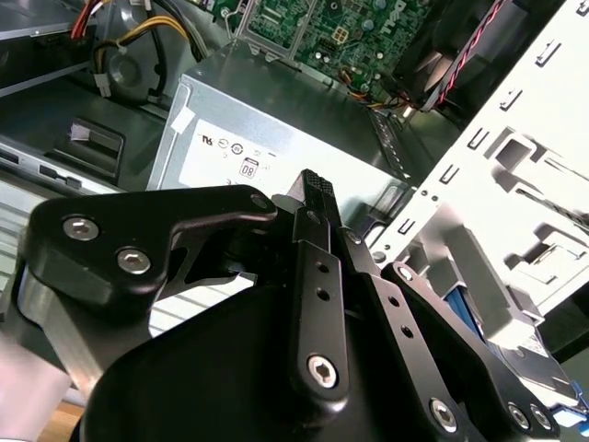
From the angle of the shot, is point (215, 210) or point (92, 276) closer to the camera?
point (92, 276)

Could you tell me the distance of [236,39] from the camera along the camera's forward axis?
0.933ft

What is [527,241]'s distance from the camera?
40.7cm

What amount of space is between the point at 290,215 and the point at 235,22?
0.779ft

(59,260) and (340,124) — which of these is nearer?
(59,260)

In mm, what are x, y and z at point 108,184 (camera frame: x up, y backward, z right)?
(21, -216, -110)

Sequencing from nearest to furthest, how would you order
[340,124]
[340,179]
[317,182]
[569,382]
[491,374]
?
[491,374] < [317,182] < [340,179] < [340,124] < [569,382]

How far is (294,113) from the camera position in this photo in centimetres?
21.7

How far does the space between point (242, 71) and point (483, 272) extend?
281 millimetres

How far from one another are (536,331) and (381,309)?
40.6 cm

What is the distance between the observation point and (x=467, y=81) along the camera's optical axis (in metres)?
0.18

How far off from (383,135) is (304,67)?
3.81 inches

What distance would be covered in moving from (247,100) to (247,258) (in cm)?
11.3

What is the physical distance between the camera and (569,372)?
172.6 centimetres

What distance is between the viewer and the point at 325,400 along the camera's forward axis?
0.191 ft

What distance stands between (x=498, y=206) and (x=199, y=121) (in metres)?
0.33

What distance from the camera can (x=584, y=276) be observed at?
0.44 m

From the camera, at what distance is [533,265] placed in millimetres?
413

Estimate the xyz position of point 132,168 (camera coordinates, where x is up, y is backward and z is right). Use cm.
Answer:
(3.7, -26.3, -11.7)

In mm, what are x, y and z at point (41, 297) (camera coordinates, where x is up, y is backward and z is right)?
(-15, -70, -49)

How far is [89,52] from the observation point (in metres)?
0.31

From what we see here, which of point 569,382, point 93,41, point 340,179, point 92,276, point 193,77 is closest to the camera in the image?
point 92,276

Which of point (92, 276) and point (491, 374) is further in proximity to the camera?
point (491, 374)
